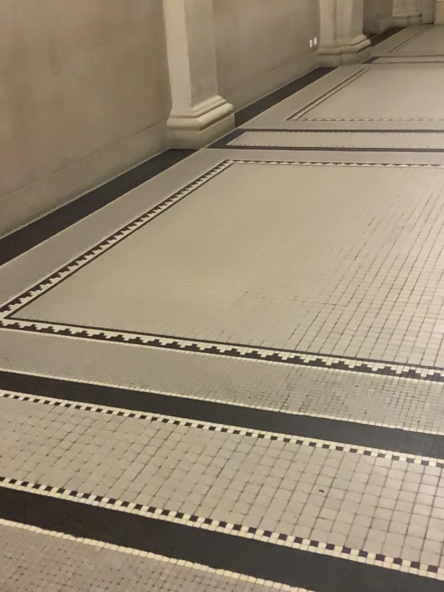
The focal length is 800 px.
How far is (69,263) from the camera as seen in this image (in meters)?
3.92

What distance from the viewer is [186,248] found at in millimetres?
4011

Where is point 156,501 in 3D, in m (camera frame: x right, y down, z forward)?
(-0.18, 0.55, 2.13)

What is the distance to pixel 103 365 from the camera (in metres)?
2.90

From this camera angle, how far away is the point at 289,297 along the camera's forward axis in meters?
3.36

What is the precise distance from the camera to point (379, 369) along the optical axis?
2.72 meters

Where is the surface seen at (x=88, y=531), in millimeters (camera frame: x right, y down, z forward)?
(-340, 601, 2024)

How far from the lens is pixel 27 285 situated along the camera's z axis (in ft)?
12.0

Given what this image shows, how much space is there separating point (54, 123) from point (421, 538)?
356 cm

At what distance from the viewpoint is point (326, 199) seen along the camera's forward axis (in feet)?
15.2

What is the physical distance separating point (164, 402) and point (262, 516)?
26.6 inches

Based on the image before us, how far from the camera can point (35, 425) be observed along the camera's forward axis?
2.53 meters

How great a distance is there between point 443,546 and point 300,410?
2.38 ft

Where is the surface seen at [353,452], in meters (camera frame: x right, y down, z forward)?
(0.37, 0.45, 2.28)

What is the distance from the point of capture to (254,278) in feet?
11.7
